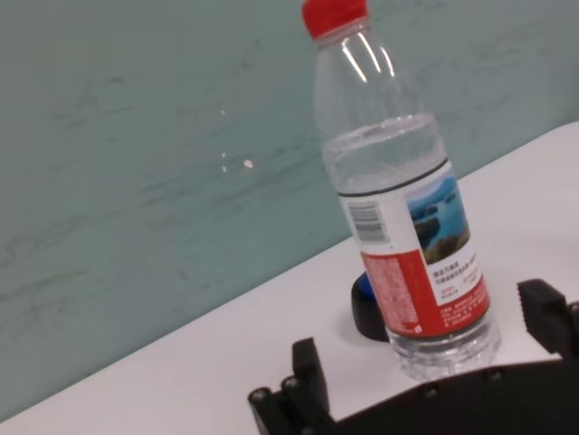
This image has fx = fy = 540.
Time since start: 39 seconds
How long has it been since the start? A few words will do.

39 seconds

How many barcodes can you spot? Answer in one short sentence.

There is one barcode.

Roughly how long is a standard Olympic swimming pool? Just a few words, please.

50 metres

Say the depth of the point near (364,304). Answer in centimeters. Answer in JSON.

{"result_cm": 40}

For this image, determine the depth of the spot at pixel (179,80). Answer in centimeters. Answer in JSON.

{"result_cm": 52}

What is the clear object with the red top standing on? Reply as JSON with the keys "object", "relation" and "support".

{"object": "bottle", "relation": "on", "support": "white table"}

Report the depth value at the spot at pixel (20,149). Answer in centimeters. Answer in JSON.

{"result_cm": 47}

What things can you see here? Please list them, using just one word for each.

Bottle, table, wall, gripper

